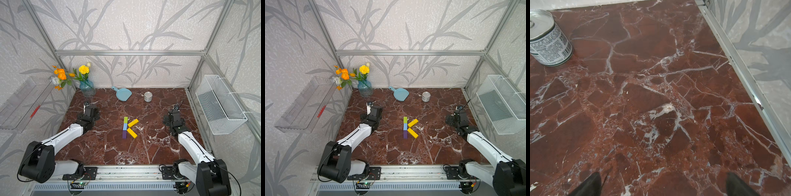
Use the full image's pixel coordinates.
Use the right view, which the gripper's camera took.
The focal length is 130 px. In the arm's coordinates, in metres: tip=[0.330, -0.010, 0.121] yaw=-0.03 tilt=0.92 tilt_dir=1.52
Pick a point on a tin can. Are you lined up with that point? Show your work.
Tin can: at (539, 37)
Where the gripper would land if lowered straight down: (660, 173)
Offset right in the picture ≈ -0.213 m
Offset up in the picture ≈ 0.195 m
Picture right, in the arm's axes = (cos(yaw), sin(yaw)) = (cos(-0.03), sin(-0.03)) = (1.000, -0.030)
Picture up, in the arm's axes = (-sin(yaw), cos(yaw)) = (0.030, 1.000)
Move = offset right × picture right + offset up × picture up = -0.213 × (1.000, -0.030) + 0.195 × (0.030, 1.000) = (-0.207, 0.201) m
Goal = tip + move = (0.330, -0.010) + (-0.207, 0.201) = (0.123, 0.191) m
Distance to move = √((-0.207)² + 0.201²) = 0.289 m
Lined up (within 0.02 m)? 0.289 ≥ 0.02, so no
